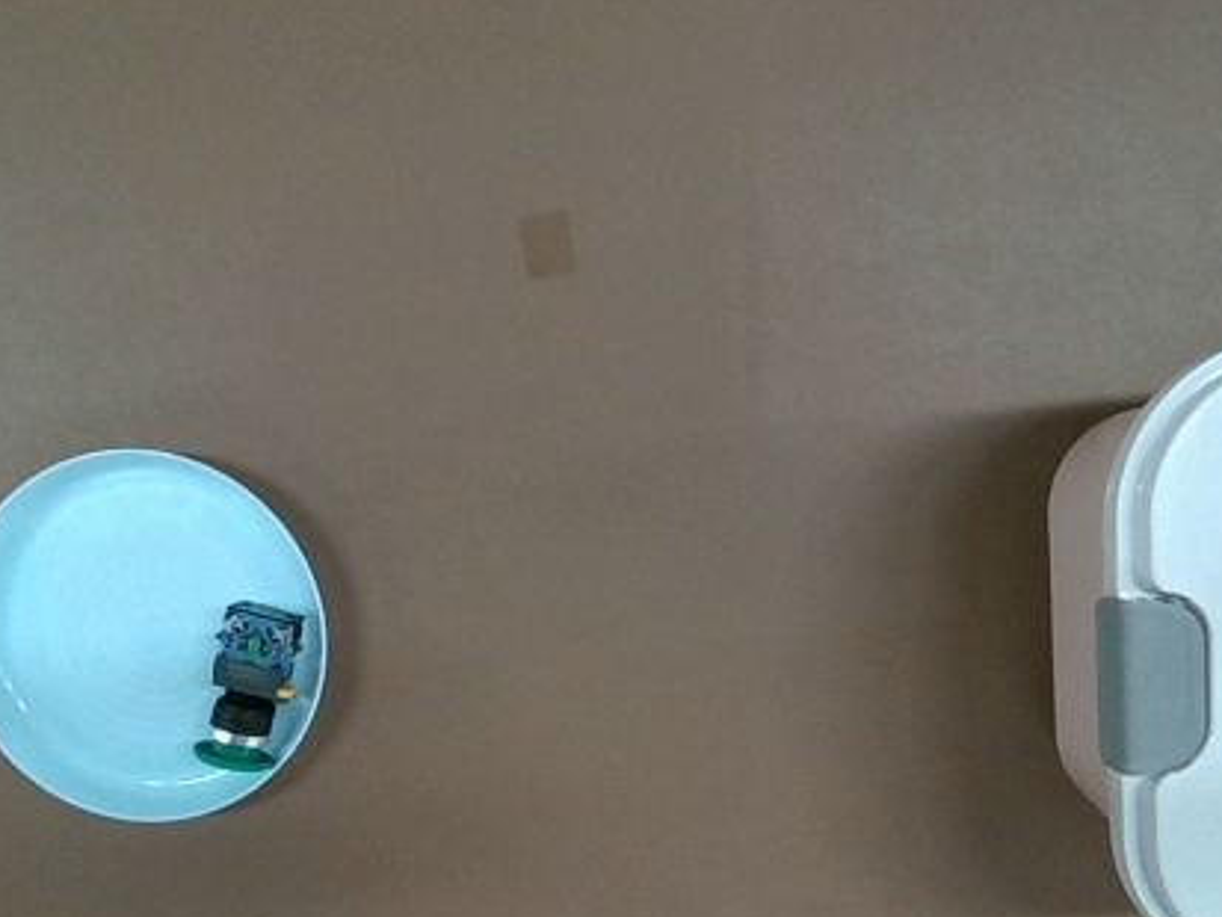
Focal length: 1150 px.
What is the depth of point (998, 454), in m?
0.55
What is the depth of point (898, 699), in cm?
56.5
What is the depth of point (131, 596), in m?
0.57
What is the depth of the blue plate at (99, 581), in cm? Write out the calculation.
Actual size ~ 18.3 cm
Edge pixels: (142, 451), (142, 820)
Size in the image = 820 - 451 = 369 px
Distance = focal length * actual size / size in the image = 1150 * 18.3 / 369 = 57.0 cm
